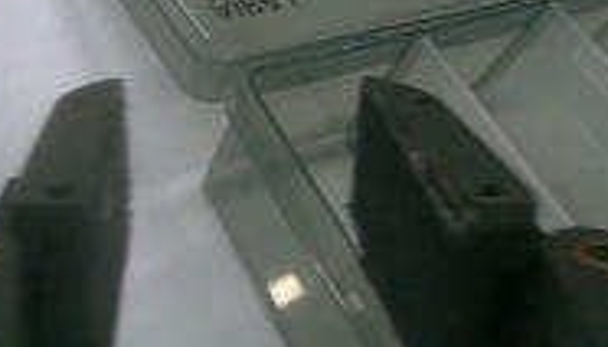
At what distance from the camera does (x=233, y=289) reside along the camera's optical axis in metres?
0.161

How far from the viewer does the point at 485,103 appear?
218 mm

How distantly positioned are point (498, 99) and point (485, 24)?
0.036 metres

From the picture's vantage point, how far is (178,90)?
184 mm

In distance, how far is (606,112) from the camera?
0.192m

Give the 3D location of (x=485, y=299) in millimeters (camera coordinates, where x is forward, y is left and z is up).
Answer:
(77, -18, -12)

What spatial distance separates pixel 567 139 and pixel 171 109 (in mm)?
105

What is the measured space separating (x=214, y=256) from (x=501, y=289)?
9.5 cm

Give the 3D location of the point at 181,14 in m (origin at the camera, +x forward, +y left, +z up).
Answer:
(0.182, 0.032, 0.042)

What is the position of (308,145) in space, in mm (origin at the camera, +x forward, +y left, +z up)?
(187, -1, 7)

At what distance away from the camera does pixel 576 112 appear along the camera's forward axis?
19.8cm

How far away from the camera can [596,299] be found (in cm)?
6.9

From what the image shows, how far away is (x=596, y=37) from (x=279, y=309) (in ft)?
0.476

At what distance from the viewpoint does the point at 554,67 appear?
7.80 inches

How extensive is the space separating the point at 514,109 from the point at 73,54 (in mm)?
123

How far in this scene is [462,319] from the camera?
7.7cm

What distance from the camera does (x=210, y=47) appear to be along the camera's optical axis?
17.9 centimetres
